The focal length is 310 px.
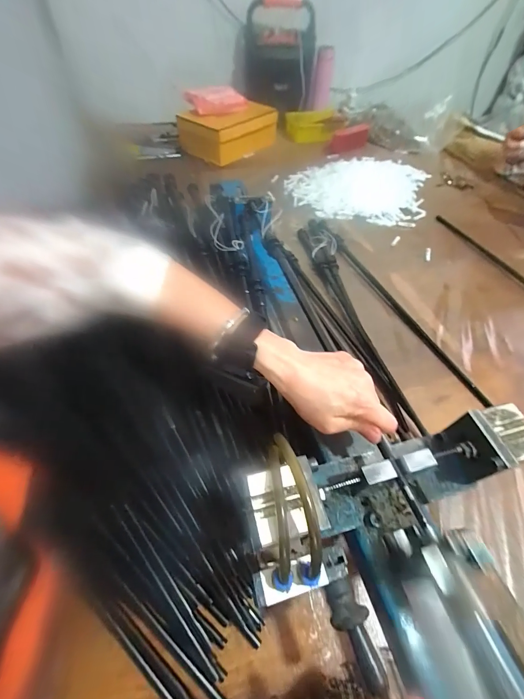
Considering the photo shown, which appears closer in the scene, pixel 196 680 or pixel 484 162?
pixel 196 680

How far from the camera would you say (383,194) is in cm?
90.6

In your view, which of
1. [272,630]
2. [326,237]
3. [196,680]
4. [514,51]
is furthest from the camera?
[514,51]

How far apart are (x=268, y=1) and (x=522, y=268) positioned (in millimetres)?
967

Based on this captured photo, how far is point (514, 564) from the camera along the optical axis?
1.160 feet

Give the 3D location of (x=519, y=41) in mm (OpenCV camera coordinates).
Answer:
(976, -1169, 1164)

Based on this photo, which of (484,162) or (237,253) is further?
(484,162)

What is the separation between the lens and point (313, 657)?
296 millimetres

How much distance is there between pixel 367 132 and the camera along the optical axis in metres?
1.013

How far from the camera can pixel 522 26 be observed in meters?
1.127

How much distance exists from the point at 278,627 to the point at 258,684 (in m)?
0.044

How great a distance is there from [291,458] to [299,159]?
1.130 meters

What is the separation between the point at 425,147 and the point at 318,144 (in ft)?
1.146

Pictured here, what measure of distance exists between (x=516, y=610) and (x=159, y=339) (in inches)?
18.32

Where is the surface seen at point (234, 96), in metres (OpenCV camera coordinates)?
(-0.084, -0.766, 0.931)

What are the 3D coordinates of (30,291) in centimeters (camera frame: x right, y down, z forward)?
(-16.6, -4.2, 22.0)

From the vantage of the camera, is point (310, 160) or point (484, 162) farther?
point (310, 160)

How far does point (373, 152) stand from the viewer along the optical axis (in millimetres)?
1062

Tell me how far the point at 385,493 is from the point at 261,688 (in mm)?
207

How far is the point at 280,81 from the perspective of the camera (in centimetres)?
98.8

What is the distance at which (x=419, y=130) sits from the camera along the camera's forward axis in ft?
3.387

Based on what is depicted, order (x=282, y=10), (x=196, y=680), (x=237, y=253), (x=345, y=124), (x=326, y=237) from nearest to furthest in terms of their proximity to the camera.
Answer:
(x=196, y=680)
(x=237, y=253)
(x=326, y=237)
(x=282, y=10)
(x=345, y=124)

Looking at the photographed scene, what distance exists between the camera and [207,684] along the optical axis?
274 mm
